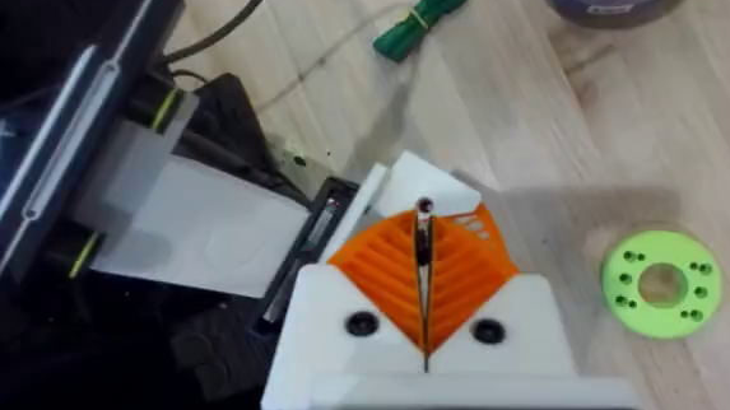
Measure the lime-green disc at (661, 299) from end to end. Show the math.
True span ≈ 8.8 cm
Edge pixels: (661, 231), (661, 338)
Span in the image = 338 - 231 = 107 px
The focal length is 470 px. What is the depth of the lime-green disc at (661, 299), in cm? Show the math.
Distance = focal length * true span / span in the image = 470 * 8.8 / 107 = 38.7 cm
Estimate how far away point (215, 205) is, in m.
0.22
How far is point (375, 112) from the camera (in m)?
0.45
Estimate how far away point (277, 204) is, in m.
0.24
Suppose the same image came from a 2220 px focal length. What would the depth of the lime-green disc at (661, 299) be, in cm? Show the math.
Distance = focal length * true span / span in the image = 2220 * 8.8 / 107 = 182.6 cm
